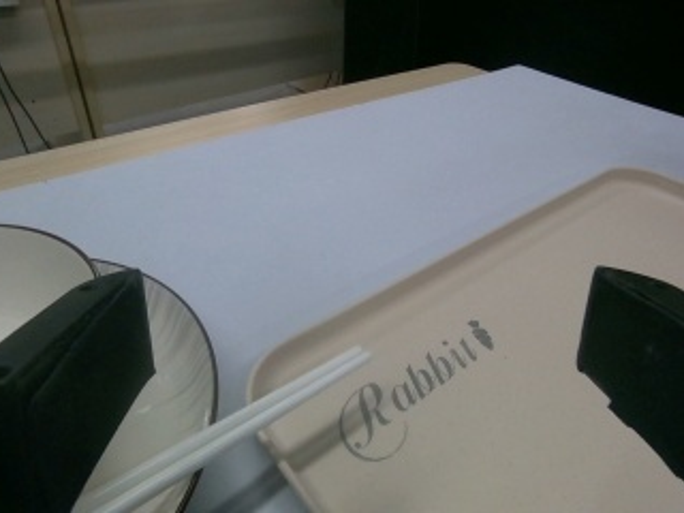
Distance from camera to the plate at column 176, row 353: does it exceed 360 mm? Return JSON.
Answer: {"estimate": false}
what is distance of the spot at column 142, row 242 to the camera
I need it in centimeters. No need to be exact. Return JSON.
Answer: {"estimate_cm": 28}
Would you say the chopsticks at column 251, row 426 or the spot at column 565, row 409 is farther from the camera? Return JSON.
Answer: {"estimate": "spot at column 565, row 409"}
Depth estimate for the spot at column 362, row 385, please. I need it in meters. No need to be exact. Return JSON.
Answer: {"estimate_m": 0.21}
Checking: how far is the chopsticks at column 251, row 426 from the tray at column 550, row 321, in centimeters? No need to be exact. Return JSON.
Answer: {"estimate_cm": 18}
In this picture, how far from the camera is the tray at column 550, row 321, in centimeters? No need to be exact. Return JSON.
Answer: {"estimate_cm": 26}
